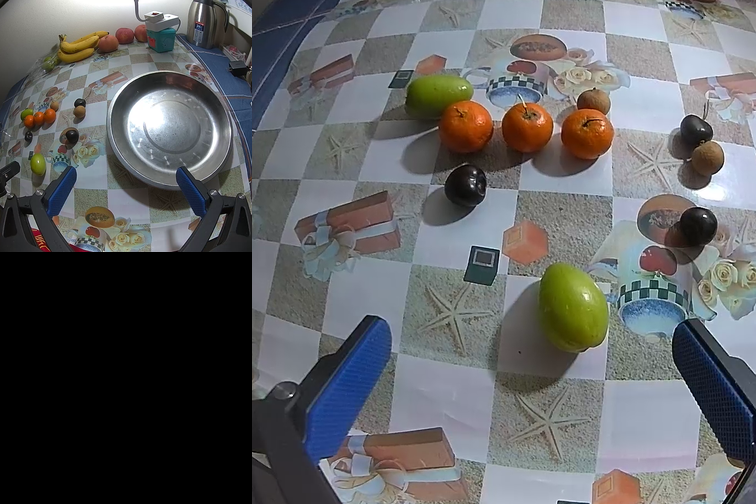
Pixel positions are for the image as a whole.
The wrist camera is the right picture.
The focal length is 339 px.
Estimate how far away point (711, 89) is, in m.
0.270
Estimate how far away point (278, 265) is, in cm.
22.7
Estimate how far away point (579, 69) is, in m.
0.283
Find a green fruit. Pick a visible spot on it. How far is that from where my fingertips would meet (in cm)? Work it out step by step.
Where the fingertips would meet: at (528, 307), depth ≈ 13.1 cm
Green fruit: at (573, 307), depth ≈ 17.3 cm
Forward = object depth - fingertip depth = 17.3 - 13.1 = 4.2 cm
Right of the fingertips ≈ 2.4 cm
Down from the fingertips ≈ 1.1 cm
Straight-line distance = sqrt(forward^2 + right^2 + down^2) = sqrt(4.2^2 + 2.4^2 + 1.1^2) = 5.0 cm
